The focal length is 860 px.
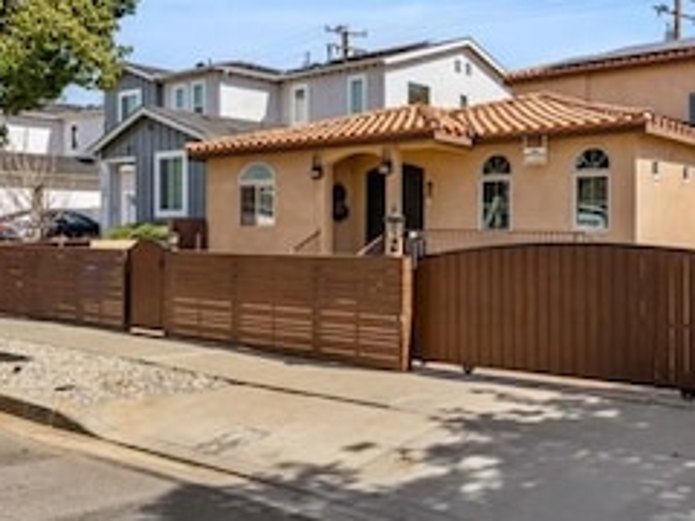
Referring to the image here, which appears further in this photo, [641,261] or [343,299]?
[343,299]

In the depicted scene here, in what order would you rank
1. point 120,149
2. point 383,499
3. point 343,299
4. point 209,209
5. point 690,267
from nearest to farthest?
point 383,499 < point 690,267 < point 343,299 < point 209,209 < point 120,149

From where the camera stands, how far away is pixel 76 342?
13397 millimetres

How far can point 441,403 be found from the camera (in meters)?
8.29

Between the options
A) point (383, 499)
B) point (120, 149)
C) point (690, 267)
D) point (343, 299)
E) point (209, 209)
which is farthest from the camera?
point (120, 149)

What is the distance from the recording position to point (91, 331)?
14778 millimetres

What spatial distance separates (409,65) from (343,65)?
277cm

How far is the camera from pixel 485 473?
6.13 metres

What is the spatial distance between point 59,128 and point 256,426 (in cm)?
4476

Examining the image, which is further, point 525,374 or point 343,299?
point 343,299

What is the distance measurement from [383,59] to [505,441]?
25.6m

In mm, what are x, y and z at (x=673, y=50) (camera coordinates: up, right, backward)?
(5680, 8804, -22054)

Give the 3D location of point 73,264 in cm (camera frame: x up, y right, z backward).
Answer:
(-7, -444, -1580)

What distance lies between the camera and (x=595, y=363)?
27.6 ft

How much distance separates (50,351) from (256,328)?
2796mm

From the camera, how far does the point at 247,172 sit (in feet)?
65.1

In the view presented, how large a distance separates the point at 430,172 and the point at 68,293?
22.4 feet

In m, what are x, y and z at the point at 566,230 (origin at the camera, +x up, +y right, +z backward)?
(0.52, 3.83, -14.58)

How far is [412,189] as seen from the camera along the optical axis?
17642mm

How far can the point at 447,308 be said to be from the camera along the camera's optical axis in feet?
32.1

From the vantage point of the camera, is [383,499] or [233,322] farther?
[233,322]

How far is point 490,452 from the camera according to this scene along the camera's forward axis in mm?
6598

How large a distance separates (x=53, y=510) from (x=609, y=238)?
1029 centimetres
